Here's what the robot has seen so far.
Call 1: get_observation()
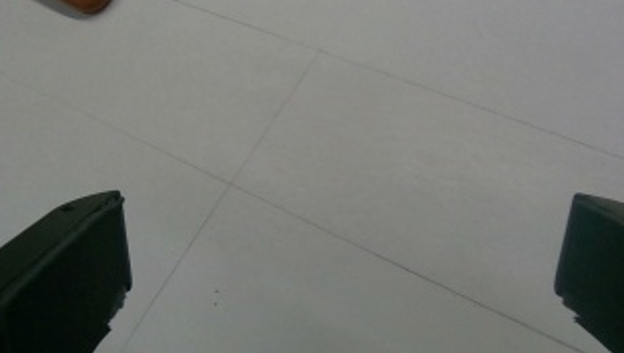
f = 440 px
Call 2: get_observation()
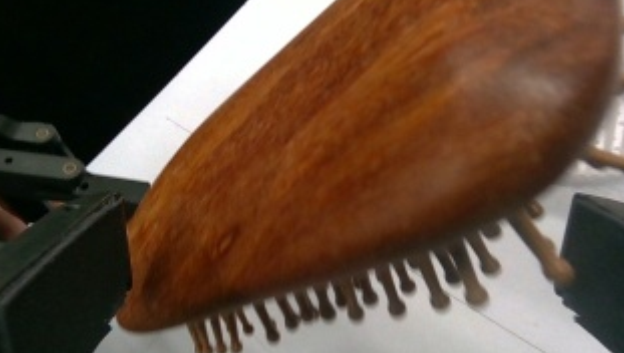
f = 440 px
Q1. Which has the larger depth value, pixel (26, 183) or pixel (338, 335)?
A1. pixel (338, 335)

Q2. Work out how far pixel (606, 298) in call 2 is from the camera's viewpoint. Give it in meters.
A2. 0.082

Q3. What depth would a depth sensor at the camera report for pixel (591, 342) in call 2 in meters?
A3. 0.206

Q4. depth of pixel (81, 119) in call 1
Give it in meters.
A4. 0.233

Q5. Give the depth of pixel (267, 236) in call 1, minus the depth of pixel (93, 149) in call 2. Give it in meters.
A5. -1.049

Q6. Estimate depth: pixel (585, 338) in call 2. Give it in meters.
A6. 0.208

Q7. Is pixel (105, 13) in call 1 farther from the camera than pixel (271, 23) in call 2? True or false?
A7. False.

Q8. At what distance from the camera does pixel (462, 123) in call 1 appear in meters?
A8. 0.218

